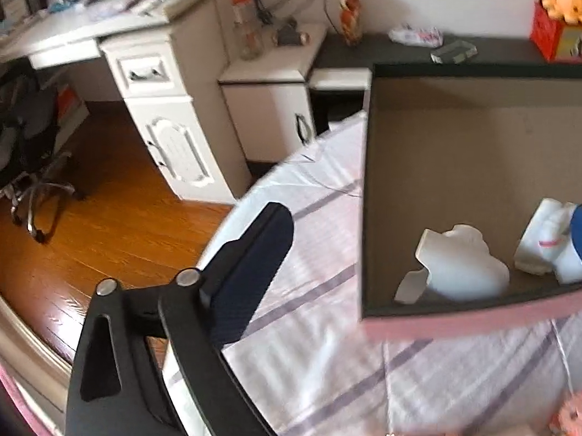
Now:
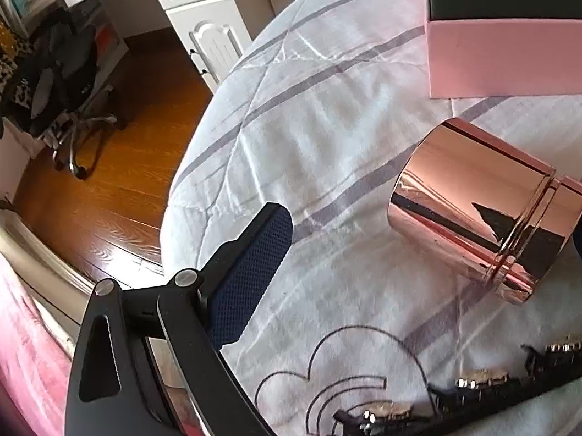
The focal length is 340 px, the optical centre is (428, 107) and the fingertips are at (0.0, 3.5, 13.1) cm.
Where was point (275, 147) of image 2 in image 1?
[249, 378]
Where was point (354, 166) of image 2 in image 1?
[312, 399]
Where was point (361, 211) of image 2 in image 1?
[321, 431]
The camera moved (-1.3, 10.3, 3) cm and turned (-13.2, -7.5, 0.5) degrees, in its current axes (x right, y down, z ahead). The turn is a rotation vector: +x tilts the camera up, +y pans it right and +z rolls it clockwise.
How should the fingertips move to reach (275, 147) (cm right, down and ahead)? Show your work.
Match in image 1: (249, 378)
Lens distortion: too large to triangulate
Depth by eye ≈ 14.3 cm
Right of the camera ≈ -7.0 cm
Down from the camera ≈ 1.8 cm
Offset = (right, down, depth) - fingertips = (-7.0, 1.8, 14.3) - (0.0, 3.5, 13.1) = (-7.0, -1.7, 1.2) cm
Between the fingers? no
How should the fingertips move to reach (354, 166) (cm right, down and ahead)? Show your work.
Match in image 1: (312, 399)
Lens distortion: too large to triangulate
Depth by eye ≈ 13.6 cm
Right of the camera = (x - centre x) × depth / focal length = (354 - 428) × 13.6 / 340 = -3.0 cm
Down from the camera = (y - centre y) × depth / focal length = (166 - 107) × 13.6 / 340 = 2.4 cm
Offset = (right, down, depth) - fingertips = (-3.0, 2.4, 13.6) - (0.0, 3.5, 13.1) = (-3.0, -1.1, 0.5) cm
Between the fingers? maybe
